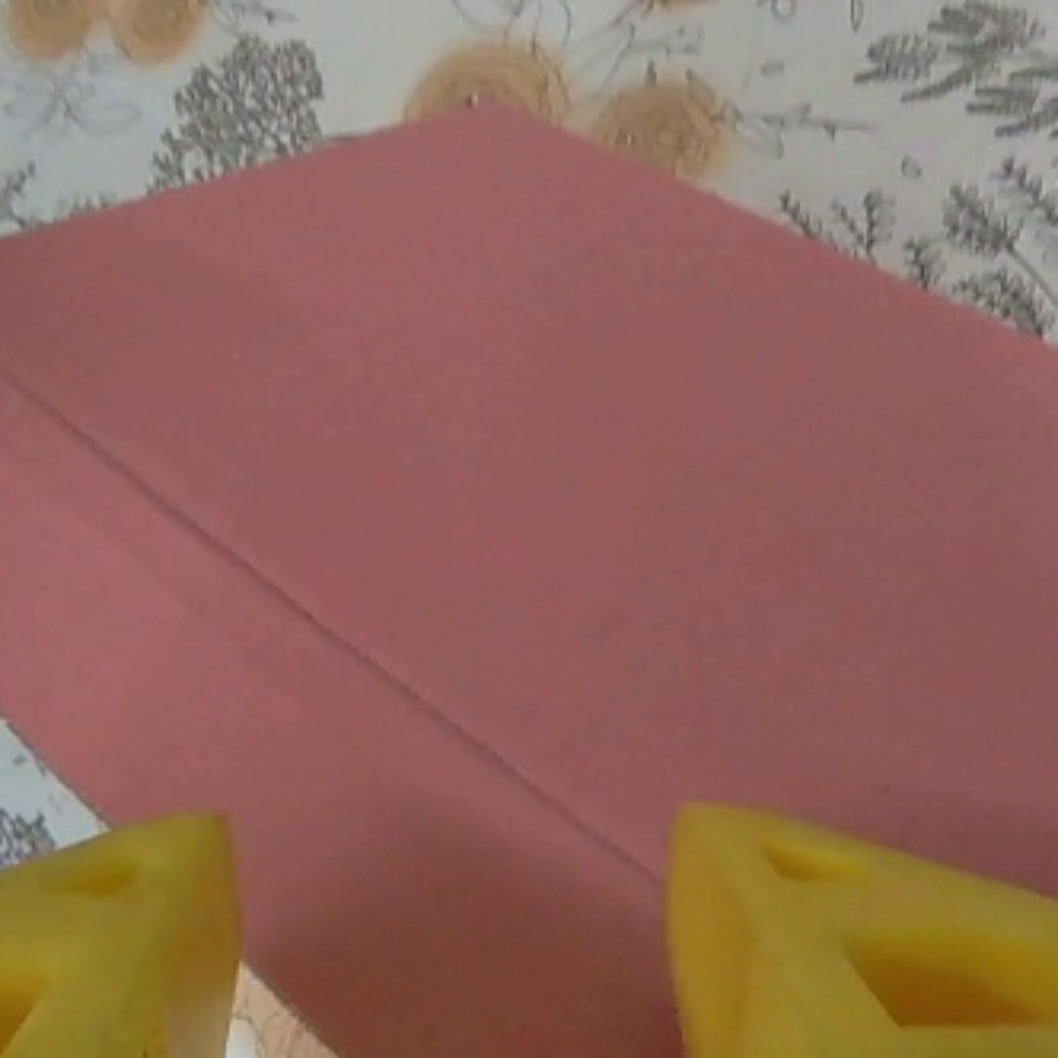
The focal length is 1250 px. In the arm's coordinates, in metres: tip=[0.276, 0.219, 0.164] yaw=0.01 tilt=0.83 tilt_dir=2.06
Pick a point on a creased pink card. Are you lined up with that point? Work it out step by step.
Creased pink card: pixel (616, 485)
Where the gripper would land if it went straight down: (495, 856)
Error right in the picture ≈ -0.001 m
Error up in the picture ≈ 0.037 m
Picture right, in the arm's axes = (cos(yaw), sin(yaw)) = (cos(0.01), sin(0.01)) = (1.000, 0.010)
Picture up, in the arm's axes = (-sin(yaw), cos(yaw)) = (-0.010, 1.000)
Move = error right × picture right + error up × picture up = -0.001 × (1.000, 0.010) + 0.037 × (-0.010, 1.000) = (-0.001, 0.037) m
Target = tip + move = (0.276, 0.219) + (-0.001, 0.037) = (0.275, 0.256) m
Length of the move = √((-0.001)² + 0.037²) = 0.037 m
Lined up (within 0.02 m)? 0.037 ≥ 0.02, so no
